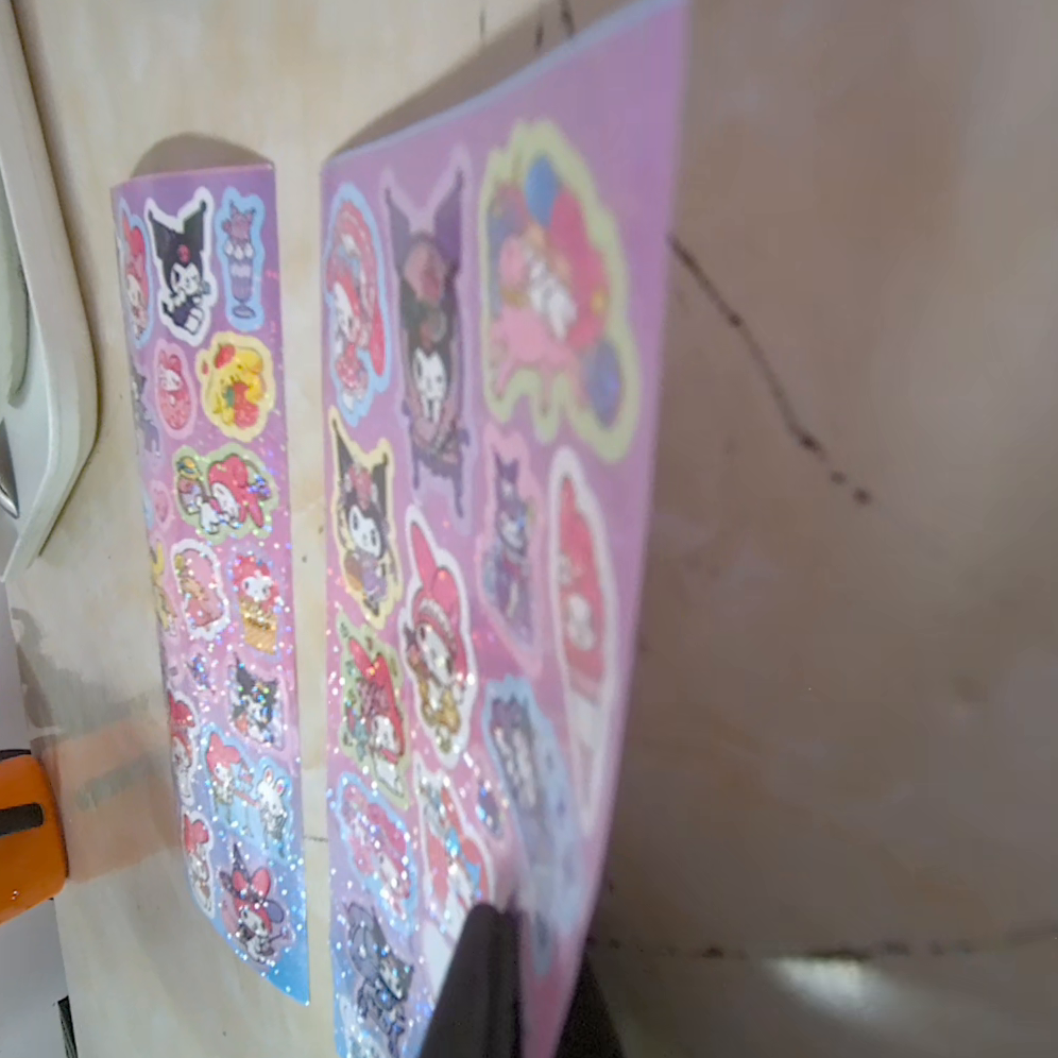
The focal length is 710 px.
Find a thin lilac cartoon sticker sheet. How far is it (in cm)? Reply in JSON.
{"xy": [197, 241], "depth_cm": 13.3}
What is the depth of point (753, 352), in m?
0.062
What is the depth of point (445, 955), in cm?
11.1
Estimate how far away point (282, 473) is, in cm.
13.2
